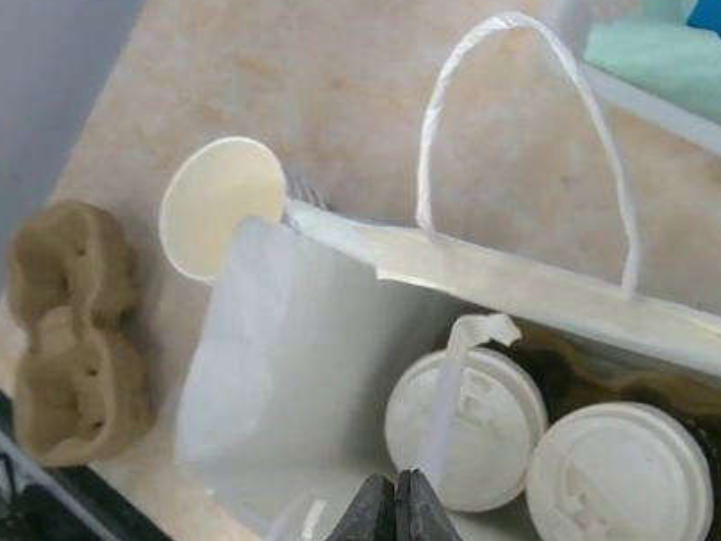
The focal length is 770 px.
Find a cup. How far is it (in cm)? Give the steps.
Position in the image: (231, 184)
Edges: (162, 245), (281, 163)
Span in pixels = √((281 - 162)² + (245 - 163)²) = 145 px
Actual span ≈ 9.0 cm
Depth = focal length × actual span / span in pixels = 770 × 9.0 / 145 = 47.8 cm
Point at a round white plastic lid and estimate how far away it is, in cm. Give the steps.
Position in the image: (620, 475)
Edges: (527, 492), (711, 492)
Span in pixels = 711 - 527 = 184 px
Actual span ≈ 8.7 cm
Depth = focal length × actual span / span in pixels = 770 × 8.7 / 184 = 36.4 cm
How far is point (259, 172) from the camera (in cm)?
49.2
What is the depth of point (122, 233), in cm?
65.0
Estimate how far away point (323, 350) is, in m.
0.377
